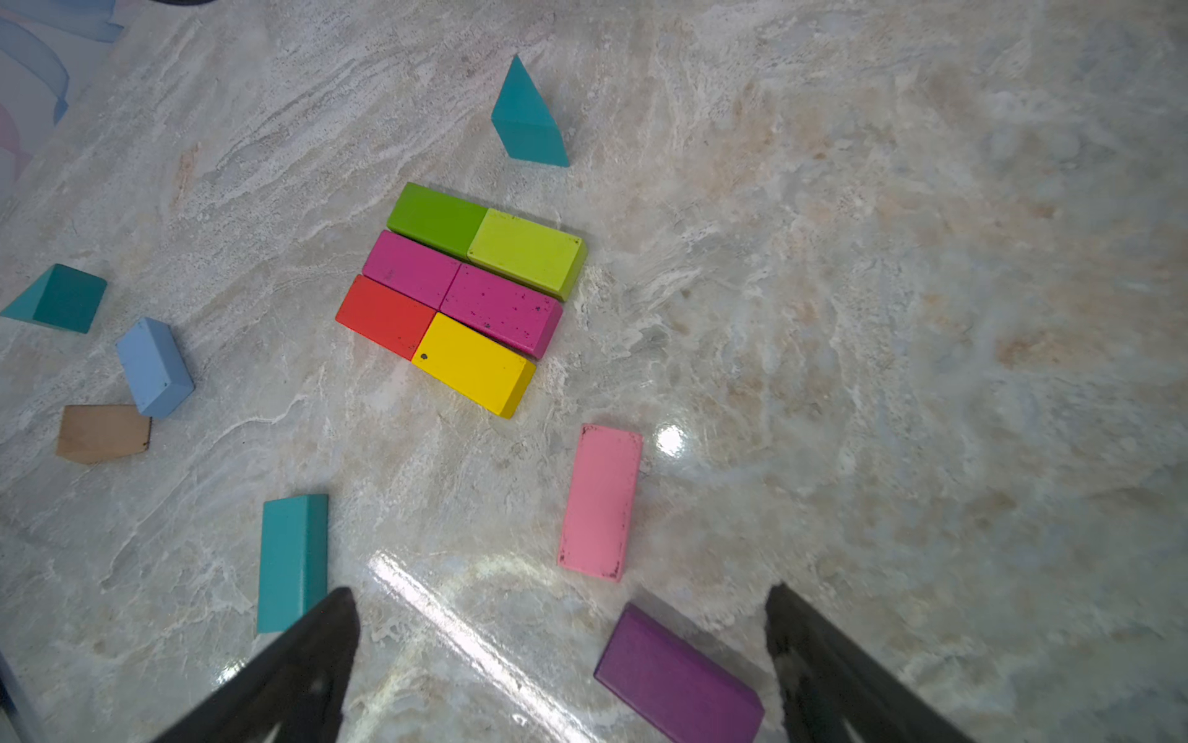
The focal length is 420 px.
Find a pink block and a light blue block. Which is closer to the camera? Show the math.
Pink block: at (596, 527), depth: about 18.4 cm
Light blue block: at (154, 367), depth: about 26.8 cm
Comparison: 18.4 < 26.8
Closer: pink block
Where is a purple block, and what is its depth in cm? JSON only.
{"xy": [699, 705], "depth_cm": 16.1}
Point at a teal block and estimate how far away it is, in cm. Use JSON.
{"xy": [294, 517], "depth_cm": 21.9}
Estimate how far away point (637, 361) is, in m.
0.212
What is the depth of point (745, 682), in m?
0.171
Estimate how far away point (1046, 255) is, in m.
0.181
